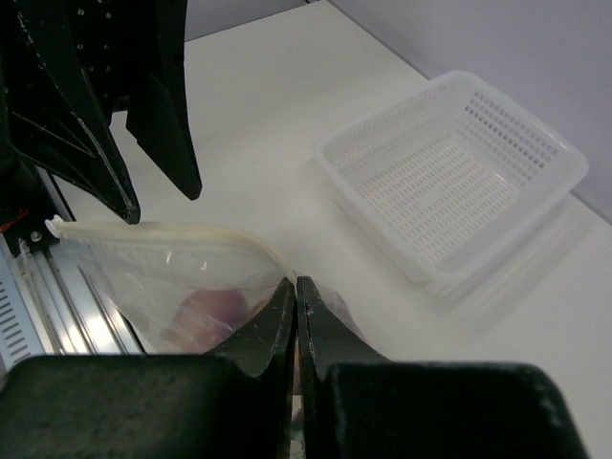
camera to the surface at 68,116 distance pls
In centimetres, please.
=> Approx. 18.6 centimetres
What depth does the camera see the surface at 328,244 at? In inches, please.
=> Approx. 21.6 inches
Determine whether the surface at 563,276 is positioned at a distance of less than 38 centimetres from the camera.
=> No
